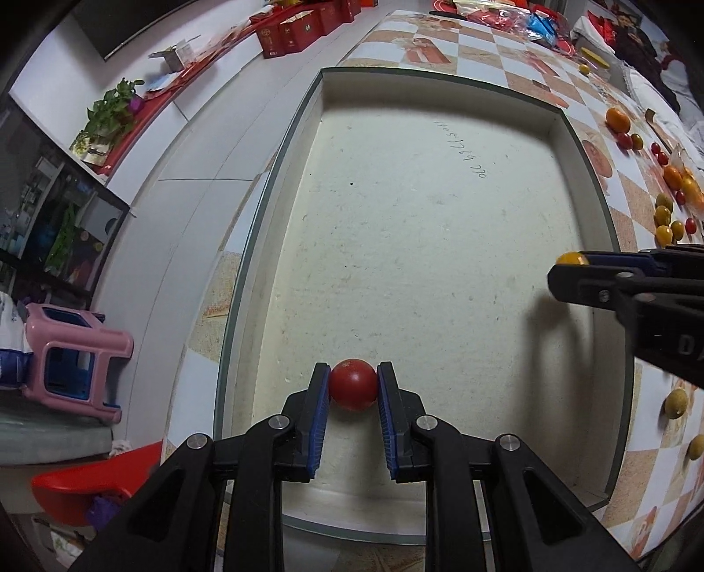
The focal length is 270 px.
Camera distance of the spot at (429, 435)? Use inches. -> 2.8 in.
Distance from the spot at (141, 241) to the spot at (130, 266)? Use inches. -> 4.8 in.
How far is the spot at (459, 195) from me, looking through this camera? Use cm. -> 15.2 cm.
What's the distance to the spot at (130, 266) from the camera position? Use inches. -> 34.8 in.
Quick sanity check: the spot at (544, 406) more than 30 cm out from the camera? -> Nope.
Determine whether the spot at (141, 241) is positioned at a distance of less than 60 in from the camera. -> Yep.
